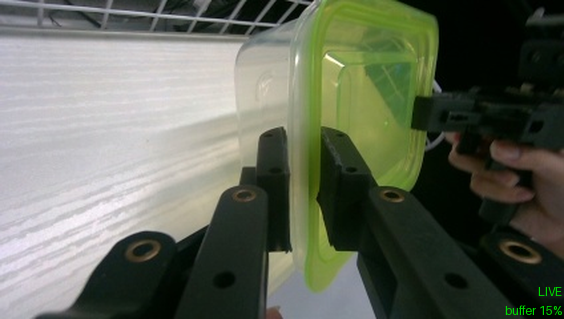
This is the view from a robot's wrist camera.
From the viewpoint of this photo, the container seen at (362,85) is 7.0 inches away.
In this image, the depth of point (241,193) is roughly 3.0 inches.
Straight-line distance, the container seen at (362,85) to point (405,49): 1.4 inches.
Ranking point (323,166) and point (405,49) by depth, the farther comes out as point (405,49).
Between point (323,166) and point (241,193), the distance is 1.3 inches.
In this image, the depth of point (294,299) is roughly 14.7 inches.
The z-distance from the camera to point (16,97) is 4.3 inches.
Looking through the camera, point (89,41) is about 5.4 inches away.
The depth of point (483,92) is 9.2 inches.
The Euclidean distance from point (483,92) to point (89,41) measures 10.8 inches.
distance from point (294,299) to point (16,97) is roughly 14.0 inches
